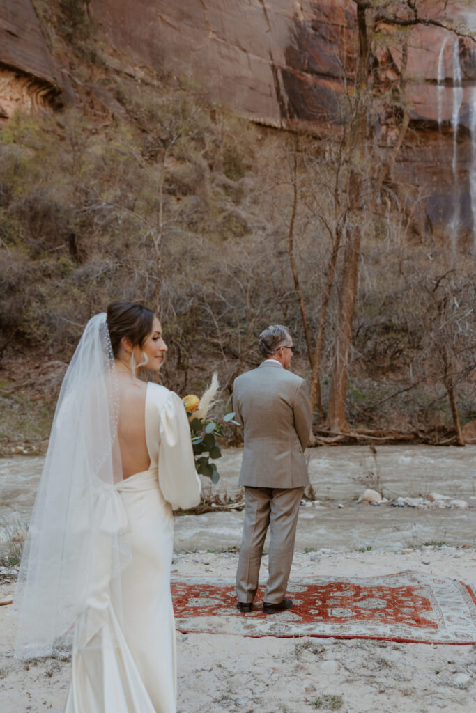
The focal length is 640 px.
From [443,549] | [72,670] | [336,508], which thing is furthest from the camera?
[336,508]

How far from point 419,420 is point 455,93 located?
19.0m

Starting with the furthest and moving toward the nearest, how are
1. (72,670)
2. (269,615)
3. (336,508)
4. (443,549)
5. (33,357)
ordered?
(33,357) > (336,508) > (443,549) > (269,615) > (72,670)

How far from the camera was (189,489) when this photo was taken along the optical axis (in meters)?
2.59

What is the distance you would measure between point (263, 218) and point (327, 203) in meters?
5.97

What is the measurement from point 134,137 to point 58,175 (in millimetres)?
5361

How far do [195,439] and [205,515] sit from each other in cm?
586

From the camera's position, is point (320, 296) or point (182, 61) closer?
point (320, 296)

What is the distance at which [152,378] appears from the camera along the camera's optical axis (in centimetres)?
1379

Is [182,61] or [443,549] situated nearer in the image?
[443,549]

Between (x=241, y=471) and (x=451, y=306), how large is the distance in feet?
37.2

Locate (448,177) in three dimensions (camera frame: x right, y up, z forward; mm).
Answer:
(9705, 8243, 29531)

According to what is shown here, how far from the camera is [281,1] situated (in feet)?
106

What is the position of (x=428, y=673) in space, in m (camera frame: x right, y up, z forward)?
(1.01, -1.67, 3.38)

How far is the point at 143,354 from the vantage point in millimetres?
2752

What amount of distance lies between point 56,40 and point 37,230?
423 inches

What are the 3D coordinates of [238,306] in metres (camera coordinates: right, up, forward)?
(0.00, 1.49, 19.20)

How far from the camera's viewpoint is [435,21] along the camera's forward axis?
15797mm

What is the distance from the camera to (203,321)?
1928 cm

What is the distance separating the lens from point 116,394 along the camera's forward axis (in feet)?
8.52

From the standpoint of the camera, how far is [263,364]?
471 centimetres

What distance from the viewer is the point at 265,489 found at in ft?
15.2
